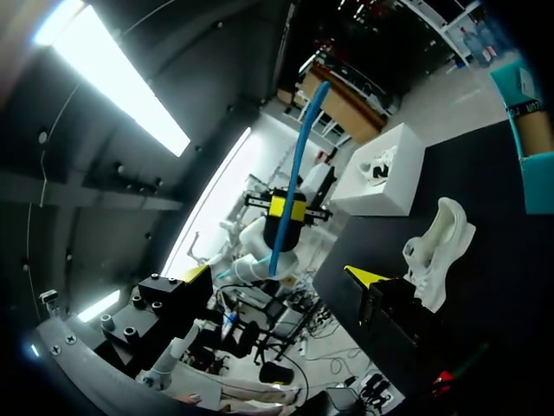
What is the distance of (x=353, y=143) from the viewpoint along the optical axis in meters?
4.150

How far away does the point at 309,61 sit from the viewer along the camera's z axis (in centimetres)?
358.3

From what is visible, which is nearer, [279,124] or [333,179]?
[333,179]

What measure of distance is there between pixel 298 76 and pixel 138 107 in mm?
4529

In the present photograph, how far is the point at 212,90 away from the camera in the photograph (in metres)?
3.270

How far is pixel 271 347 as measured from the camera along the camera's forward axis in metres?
1.894

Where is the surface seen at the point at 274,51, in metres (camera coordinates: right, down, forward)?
(-0.083, -3.536, 3.169)

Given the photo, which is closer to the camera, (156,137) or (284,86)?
(156,137)

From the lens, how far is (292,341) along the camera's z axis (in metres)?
1.670

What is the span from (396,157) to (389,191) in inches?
4.65

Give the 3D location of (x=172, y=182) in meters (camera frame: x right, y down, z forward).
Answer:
(-2.703, -0.556, 4.121)

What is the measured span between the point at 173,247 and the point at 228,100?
14.229ft

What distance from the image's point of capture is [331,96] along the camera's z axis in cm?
296.8

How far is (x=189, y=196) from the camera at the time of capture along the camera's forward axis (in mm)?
4663

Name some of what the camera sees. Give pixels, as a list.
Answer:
- shoe (437, 247)
- insole (299, 152)

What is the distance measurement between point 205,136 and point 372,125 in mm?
4055

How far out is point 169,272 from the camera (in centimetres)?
459.3
